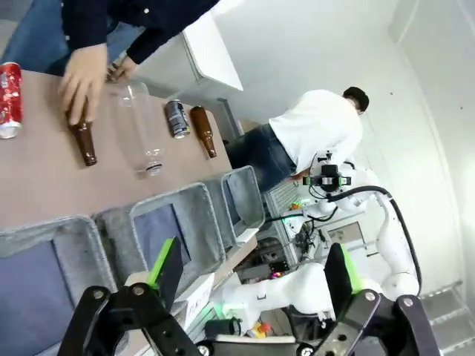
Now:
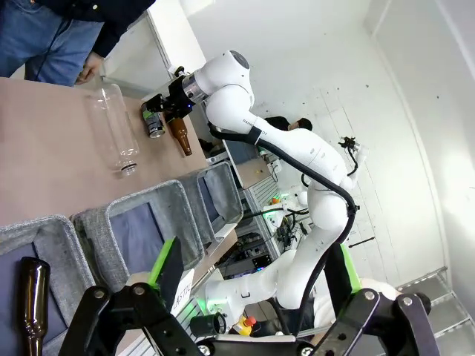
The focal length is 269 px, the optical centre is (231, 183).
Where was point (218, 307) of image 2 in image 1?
[234, 312]
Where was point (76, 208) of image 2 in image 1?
[96, 208]
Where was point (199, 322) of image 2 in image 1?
[213, 326]
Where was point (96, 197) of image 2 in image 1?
[119, 196]
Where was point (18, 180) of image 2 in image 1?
[40, 176]
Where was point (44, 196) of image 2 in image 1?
[66, 194]
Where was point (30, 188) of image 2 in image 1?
[51, 184]
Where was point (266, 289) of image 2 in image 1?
[285, 297]
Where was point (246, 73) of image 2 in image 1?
moved
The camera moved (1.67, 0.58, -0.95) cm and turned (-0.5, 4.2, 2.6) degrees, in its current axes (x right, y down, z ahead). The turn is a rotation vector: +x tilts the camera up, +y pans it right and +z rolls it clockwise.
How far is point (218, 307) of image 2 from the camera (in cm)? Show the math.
Same point in image 1: (234, 312)
Lens distortion: too large to triangulate
Estimated depth ≈ 83.9 cm
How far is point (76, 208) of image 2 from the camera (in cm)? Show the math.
Same point in image 1: (96, 208)
Lens distortion: too large to triangulate
Estimated depth ≈ 52.8 cm
